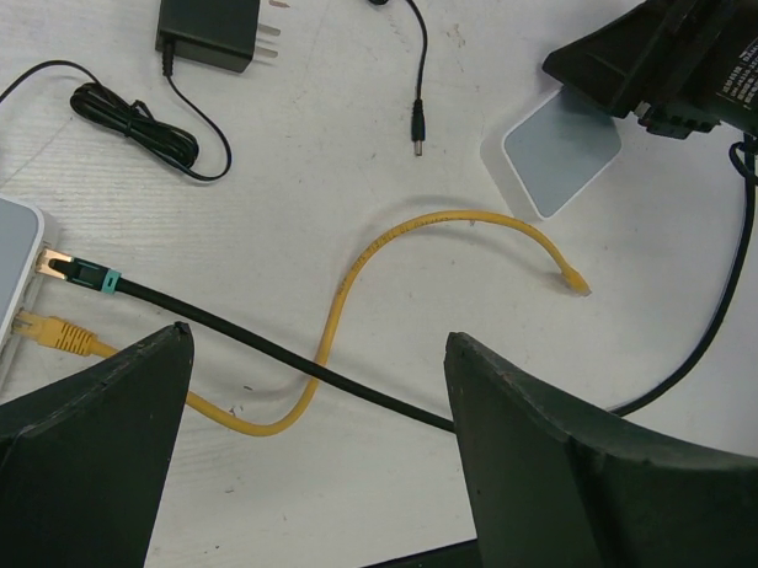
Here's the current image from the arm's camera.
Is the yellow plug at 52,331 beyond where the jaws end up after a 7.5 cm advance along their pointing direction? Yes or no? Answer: No.
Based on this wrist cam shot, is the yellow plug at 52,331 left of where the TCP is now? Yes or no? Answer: Yes.
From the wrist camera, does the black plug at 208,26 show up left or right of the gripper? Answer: Left.
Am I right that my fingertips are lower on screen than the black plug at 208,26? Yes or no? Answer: Yes.
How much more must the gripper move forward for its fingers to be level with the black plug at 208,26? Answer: Roughly 7.4 in.
